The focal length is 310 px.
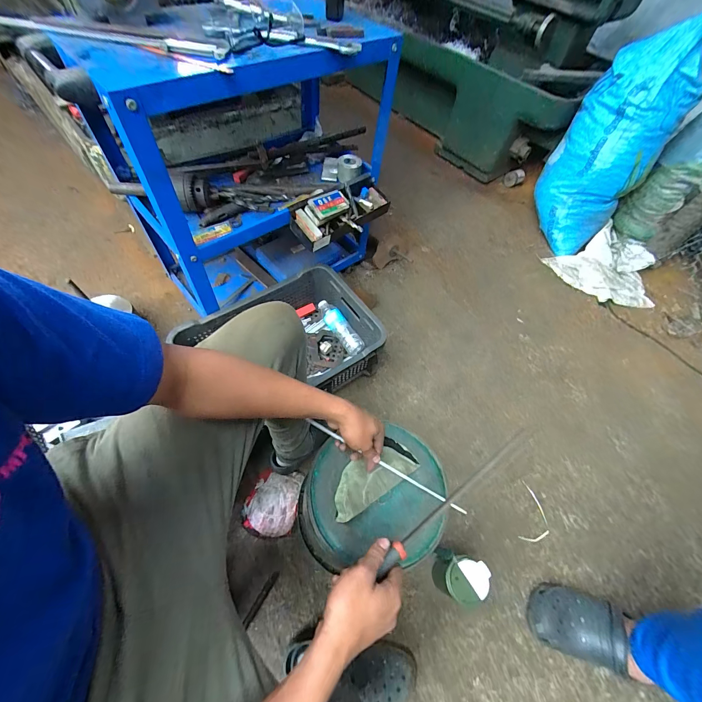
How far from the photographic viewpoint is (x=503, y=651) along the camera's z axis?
0.704 metres

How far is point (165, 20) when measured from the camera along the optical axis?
552 millimetres

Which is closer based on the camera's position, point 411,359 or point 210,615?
point 210,615

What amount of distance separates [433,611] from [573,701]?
31.9cm

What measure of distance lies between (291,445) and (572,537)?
786 millimetres

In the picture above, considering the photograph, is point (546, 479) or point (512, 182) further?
point (512, 182)

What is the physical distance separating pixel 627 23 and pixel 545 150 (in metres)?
0.843

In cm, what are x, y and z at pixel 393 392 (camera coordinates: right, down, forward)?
(13.9, 13.7, 101.6)

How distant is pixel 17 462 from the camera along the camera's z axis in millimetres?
221

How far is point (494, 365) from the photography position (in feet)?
3.645

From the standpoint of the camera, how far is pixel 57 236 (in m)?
1.174

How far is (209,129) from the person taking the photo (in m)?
0.861

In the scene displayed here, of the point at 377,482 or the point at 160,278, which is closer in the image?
the point at 377,482

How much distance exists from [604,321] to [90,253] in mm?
2004

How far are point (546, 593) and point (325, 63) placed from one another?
1.269 m

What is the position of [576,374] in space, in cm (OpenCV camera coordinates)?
(80.1, 8.4, 110.5)

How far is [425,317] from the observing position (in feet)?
3.891

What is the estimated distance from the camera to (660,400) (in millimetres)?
1071

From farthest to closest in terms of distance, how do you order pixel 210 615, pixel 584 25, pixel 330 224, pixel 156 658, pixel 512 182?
1. pixel 512 182
2. pixel 584 25
3. pixel 330 224
4. pixel 210 615
5. pixel 156 658

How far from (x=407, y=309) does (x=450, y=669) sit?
3.285ft

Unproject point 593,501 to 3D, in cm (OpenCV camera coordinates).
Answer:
(68.5, 42.5, 87.8)

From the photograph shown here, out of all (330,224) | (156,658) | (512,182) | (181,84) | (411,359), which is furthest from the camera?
(512,182)

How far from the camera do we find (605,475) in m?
0.921
